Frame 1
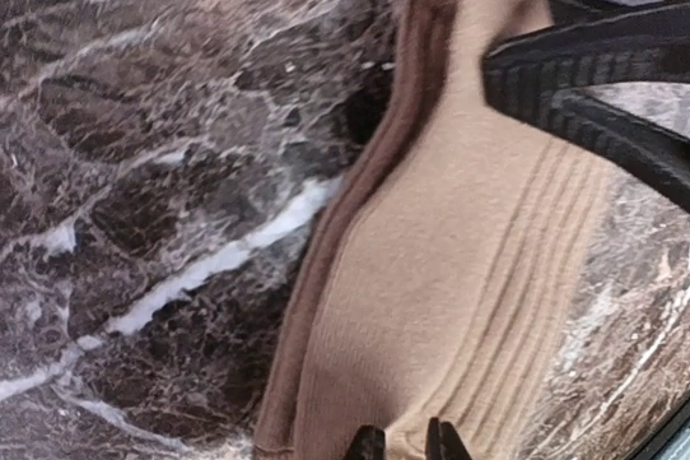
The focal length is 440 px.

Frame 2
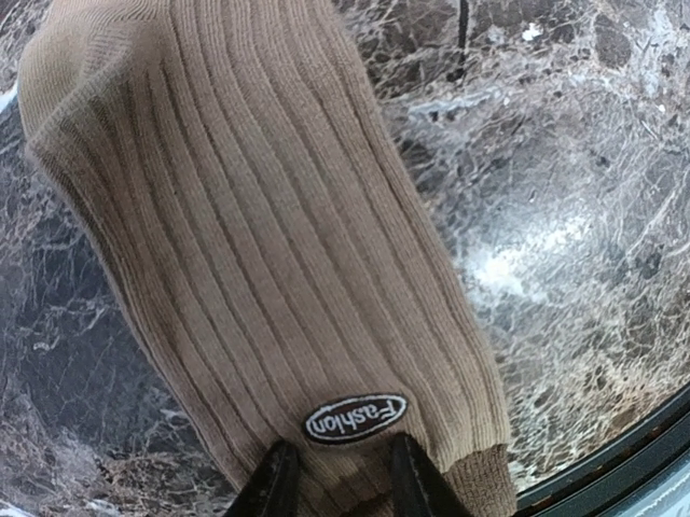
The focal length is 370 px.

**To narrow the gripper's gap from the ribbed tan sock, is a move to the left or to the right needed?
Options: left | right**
left

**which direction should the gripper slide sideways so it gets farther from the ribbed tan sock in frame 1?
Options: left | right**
left

